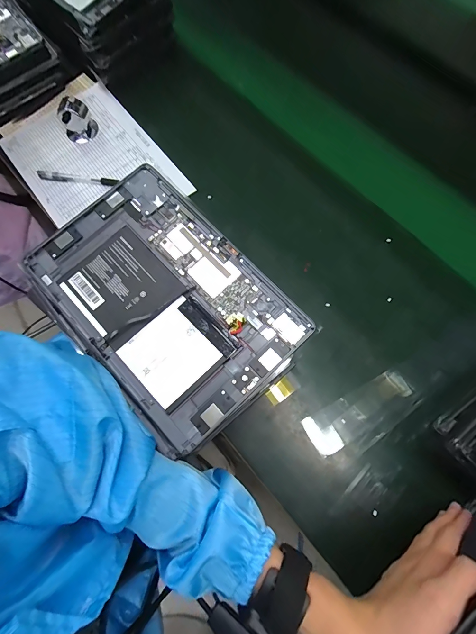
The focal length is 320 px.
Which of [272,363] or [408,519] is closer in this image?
[272,363]

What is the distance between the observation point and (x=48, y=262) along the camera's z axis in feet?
1.089

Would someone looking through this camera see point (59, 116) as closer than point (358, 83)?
Yes

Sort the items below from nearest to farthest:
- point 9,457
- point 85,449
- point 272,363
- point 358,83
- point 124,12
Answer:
point 9,457 < point 85,449 < point 272,363 < point 124,12 < point 358,83

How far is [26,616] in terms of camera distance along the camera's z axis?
17.2 cm

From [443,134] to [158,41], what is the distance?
572 millimetres

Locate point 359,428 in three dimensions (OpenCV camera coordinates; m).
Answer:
(0.152, 0.140, 0.405)

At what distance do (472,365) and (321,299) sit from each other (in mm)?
211

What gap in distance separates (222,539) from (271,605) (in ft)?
0.190

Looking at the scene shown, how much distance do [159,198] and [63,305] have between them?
0.483ft

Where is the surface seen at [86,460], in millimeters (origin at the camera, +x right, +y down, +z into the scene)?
(-111, 106, 237)

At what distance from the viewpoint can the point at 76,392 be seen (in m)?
0.239

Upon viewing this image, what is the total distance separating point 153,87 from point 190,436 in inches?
23.75

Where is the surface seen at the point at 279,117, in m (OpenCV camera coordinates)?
(0.081, -0.383, 0.620)

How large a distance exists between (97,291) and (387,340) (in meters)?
0.368

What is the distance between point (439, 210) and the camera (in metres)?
0.712

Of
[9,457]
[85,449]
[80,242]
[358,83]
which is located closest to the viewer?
[9,457]

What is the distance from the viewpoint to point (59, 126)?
54.4 centimetres

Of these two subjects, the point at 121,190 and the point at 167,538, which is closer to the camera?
the point at 167,538

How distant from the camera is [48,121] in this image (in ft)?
1.800

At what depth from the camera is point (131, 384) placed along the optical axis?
30.0 centimetres

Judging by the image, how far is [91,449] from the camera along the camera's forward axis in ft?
0.780

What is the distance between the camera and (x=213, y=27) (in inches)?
22.40
